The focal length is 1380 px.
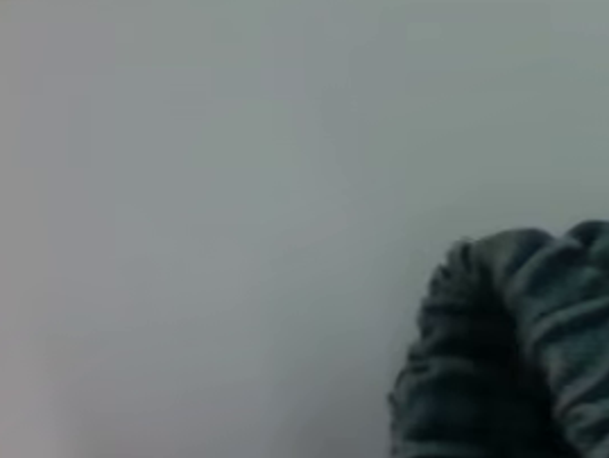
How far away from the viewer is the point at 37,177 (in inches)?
11.03

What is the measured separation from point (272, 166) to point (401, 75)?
42 millimetres

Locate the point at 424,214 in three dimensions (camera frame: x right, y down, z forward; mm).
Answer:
(25, -3, 282)

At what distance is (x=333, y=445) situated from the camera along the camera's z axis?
0.247m

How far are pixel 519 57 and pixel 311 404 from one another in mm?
108

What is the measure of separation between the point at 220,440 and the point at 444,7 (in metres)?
0.130

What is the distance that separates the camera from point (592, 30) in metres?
0.326

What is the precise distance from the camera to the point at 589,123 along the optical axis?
304 mm

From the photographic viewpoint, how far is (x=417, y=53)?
1.031 ft

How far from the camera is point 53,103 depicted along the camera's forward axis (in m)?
0.294

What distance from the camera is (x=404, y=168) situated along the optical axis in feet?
0.949

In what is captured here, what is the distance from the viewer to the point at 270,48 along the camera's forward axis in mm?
311

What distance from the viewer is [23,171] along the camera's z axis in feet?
0.923

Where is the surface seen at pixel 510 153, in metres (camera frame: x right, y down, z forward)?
(0.045, -0.016, 0.296)

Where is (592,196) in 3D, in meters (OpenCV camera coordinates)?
(0.061, -0.007, 0.289)
